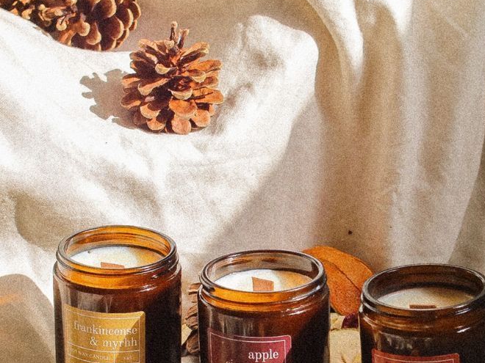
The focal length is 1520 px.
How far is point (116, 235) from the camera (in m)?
0.939
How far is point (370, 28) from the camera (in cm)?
97.6
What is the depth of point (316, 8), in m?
0.979
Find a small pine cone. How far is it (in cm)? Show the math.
Pixel: (172, 85)
Edges: (165, 131), (176, 23)
Span in pixels = sqrt((176 - 165)^2 + (131 - 23)^2) = 109 px
True span ≈ 7.0 cm
Depth = focal length * true span / span in pixels = 1520 * 7.0 / 109 = 97.6 cm
